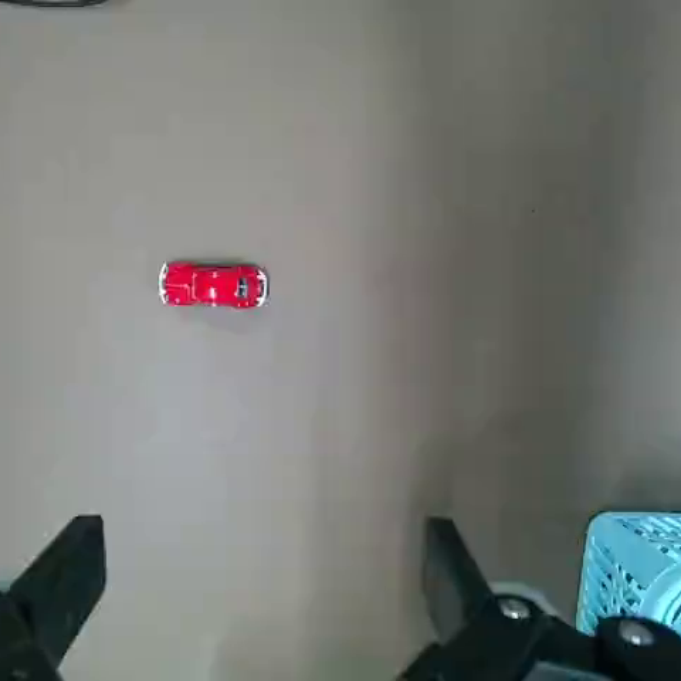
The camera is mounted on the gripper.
Exercise: find the lateral displacement from the fingertips to the red toy car at x=239, y=287.
I'd say 6.0 cm to the left.
Seen from my wrist camera, is the red toy car at x=239, y=287 above or below my line, and how far?
Move 6.0 cm up.
92 cm forward along the gripper axis — would that still leave it short of the red toy car at x=239, y=287?
No.
